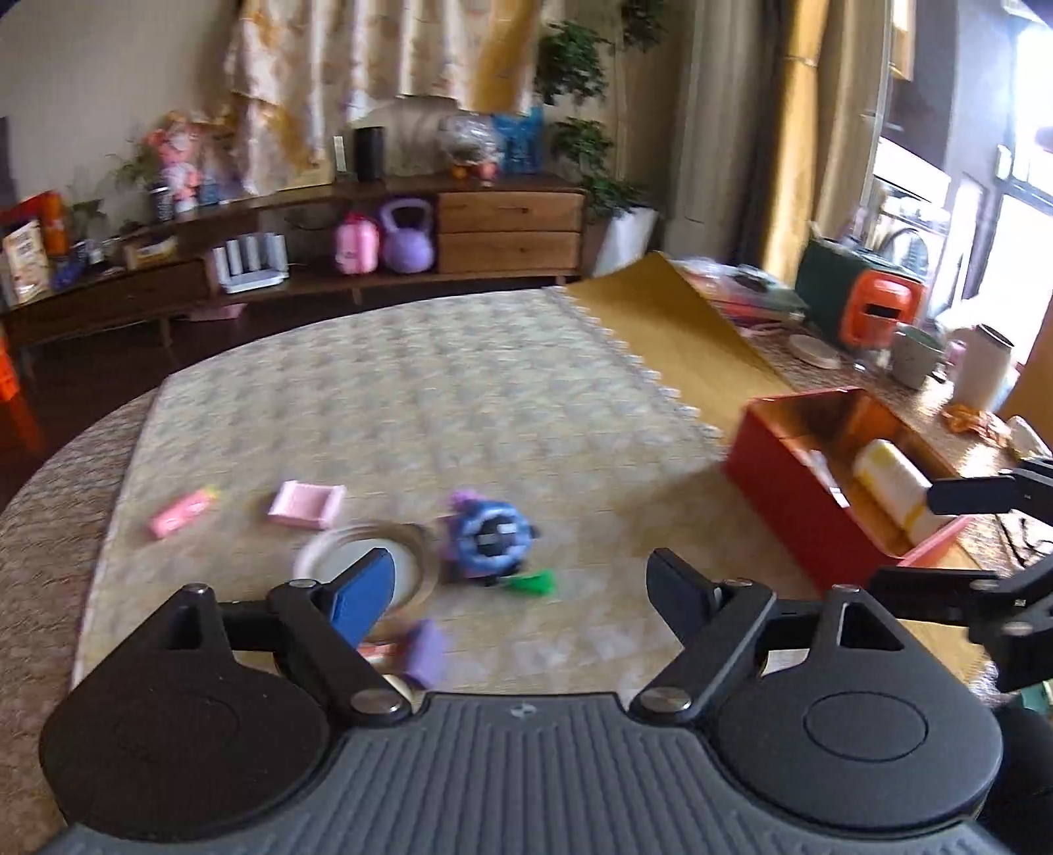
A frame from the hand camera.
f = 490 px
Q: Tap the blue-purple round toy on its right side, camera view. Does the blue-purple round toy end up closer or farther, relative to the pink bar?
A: closer
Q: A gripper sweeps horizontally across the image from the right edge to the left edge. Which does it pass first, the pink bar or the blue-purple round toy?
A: the blue-purple round toy
